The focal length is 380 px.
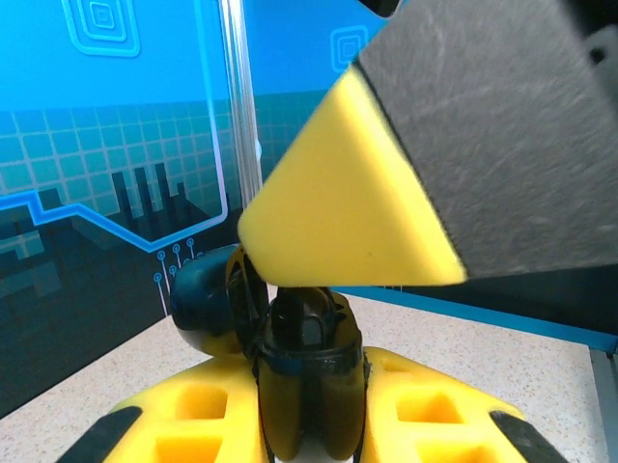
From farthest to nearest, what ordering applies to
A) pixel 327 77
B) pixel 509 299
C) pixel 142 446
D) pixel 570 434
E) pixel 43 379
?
1. pixel 327 77
2. pixel 509 299
3. pixel 43 379
4. pixel 570 434
5. pixel 142 446

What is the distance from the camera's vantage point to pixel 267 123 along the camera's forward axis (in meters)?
0.834

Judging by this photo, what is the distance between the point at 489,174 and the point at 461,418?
0.039 meters

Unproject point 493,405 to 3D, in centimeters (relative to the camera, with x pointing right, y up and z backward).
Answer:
(3.1, -2.9, -6.2)

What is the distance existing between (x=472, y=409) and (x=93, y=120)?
0.672 m

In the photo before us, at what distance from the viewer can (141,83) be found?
0.648 m

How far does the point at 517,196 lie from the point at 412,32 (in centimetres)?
2.5

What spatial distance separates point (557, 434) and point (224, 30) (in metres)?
0.871

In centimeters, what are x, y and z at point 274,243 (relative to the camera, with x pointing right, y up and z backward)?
(-0.6, -0.2, -6.8)

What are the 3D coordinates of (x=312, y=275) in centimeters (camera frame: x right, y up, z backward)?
(0.1, -0.8, -6.5)

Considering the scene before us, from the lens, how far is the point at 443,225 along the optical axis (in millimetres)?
50

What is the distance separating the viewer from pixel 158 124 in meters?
0.686

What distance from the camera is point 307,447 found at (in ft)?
0.224

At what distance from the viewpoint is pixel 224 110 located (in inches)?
32.22

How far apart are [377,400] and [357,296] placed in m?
0.725

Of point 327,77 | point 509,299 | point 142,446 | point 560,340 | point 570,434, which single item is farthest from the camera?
point 327,77

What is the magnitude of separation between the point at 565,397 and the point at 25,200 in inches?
30.55

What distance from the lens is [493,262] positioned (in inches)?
1.99

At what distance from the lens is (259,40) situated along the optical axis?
0.780 metres

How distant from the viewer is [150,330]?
2.308ft

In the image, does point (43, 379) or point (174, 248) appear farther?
point (174, 248)

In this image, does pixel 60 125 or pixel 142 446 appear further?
pixel 60 125

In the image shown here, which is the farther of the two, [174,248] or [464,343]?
[174,248]
